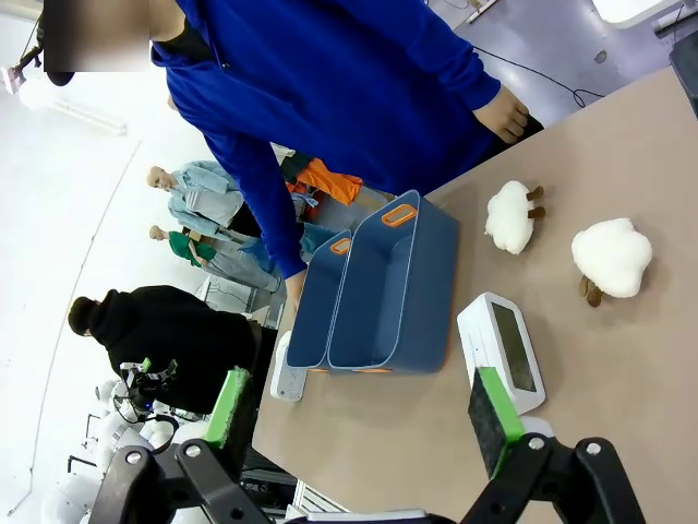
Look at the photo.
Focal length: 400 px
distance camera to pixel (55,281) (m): 3.89
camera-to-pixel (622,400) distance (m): 0.30
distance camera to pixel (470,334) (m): 0.42
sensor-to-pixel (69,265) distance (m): 4.04
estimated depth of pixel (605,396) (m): 0.32
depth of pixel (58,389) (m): 3.55
